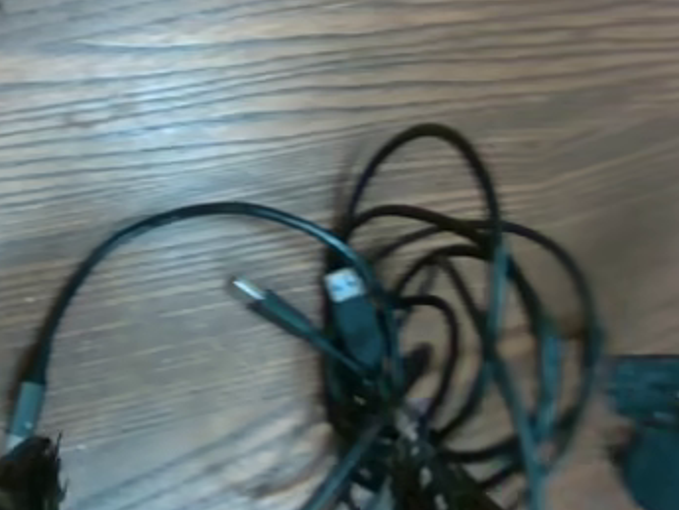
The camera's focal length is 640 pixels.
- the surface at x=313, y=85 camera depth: 11 inches
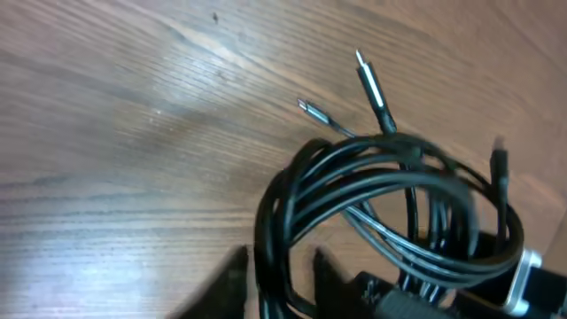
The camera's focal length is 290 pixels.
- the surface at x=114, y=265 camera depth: 12 inches
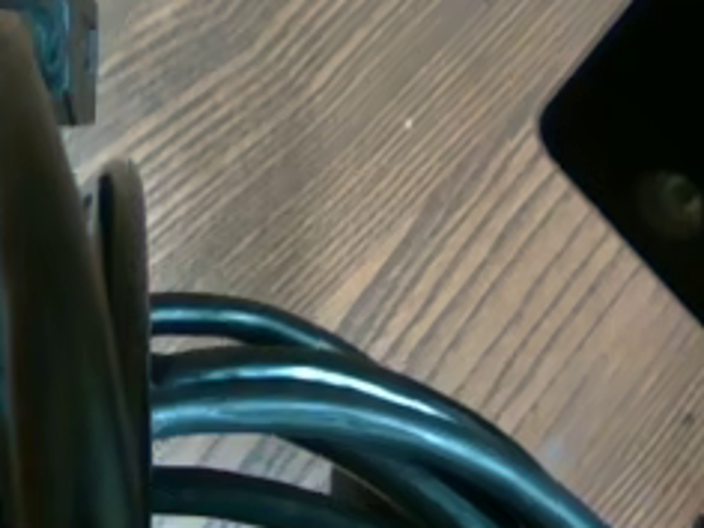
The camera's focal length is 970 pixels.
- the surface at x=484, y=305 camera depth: 13 inches
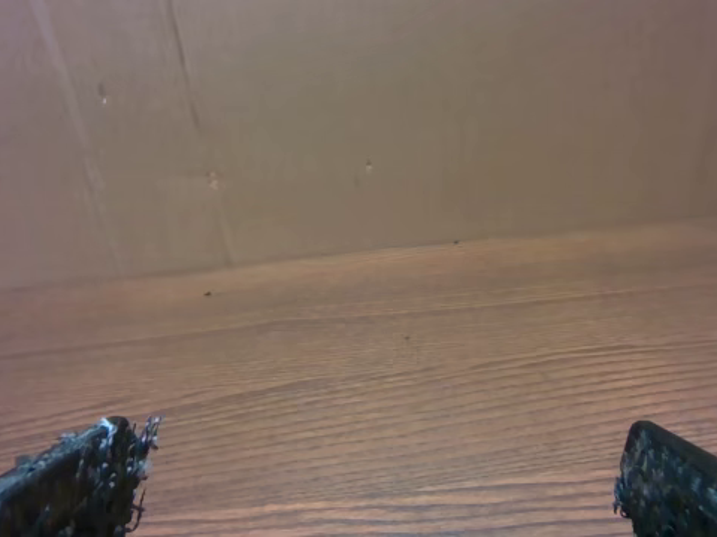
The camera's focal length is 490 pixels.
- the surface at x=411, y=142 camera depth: 23 inches
